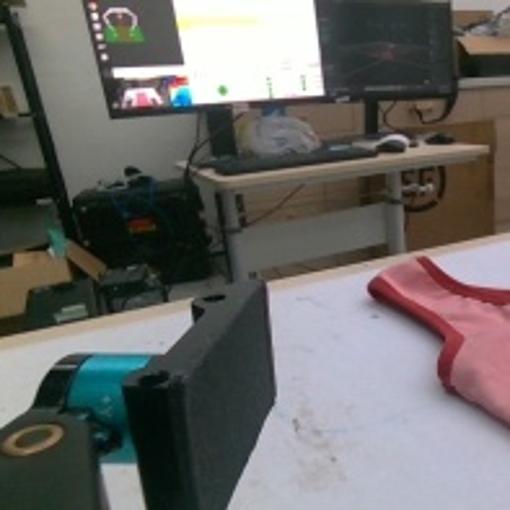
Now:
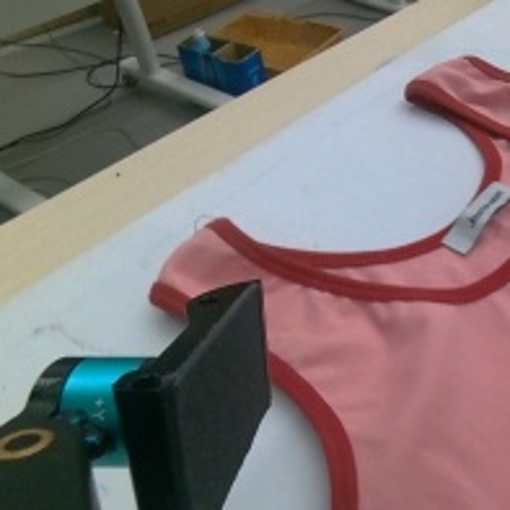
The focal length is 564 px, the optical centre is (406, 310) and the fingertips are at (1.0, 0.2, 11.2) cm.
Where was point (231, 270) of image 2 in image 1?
[421, 281]
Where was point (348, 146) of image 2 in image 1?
out of view
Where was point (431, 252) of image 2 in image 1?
out of view
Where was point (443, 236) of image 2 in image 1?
out of view
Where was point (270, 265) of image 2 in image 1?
[446, 284]
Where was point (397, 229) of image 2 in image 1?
out of view
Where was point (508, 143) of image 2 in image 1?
out of view
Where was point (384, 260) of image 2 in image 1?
out of view
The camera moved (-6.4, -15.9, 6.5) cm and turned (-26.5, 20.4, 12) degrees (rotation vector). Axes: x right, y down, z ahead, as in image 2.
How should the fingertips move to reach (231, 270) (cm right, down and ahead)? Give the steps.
Match in image 1: (421, 281)
Lens distortion: small
With the camera's turn undone = (421, 281) rotated by (26.5, -20.4, -12) degrees = (156, 0)
Disparity in y = 0 - 270 = -270 px
Pixels from centre = 0 - 310 = -310 px
Depth = (focal length * move down - pixels from centre * move ahead) / disparity = (564 * (-15.9) - (-310) * 6.5) / (-270) = (-8967.6 - (-2015)) / (-270) = -6952.6 / (-270) = 25.8 cm
Right of the camera = (x - centre x) * depth / focal length = (231 - 406) * 25.8 / 564 = -8.0 cm
Down from the camera = (y - centre y) * depth / focal length = (270 - 310) * 25.8 / 564 = -1.8 cm
Offset = (right, down, depth) - fingertips = (-8.0, -1.8, 25.8) - (1.0, 0.2, 11.2) = (-9.0, -2.0, 14.6) cm
Between the fingers? no
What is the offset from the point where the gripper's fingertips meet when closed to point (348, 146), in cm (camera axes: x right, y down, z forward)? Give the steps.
Match in image 1: out of view, so can't triangulate
Depth by eye ~ 33.6 cm
Right of the camera = (x - centre x) * depth / focal length = (348 - 406) * 33.6 / 564 = -3.5 cm
Down from the camera = (y - centre y) * depth / focal length = (146 - 310) * 33.6 / 564 = -9.8 cm
Offset = (right, down, depth) - fingertips = (-3.5, -9.8, 33.6) - (1.0, 0.2, 11.2) = (-4.5, -10.0, 22.4) cm
Between the fingers? no
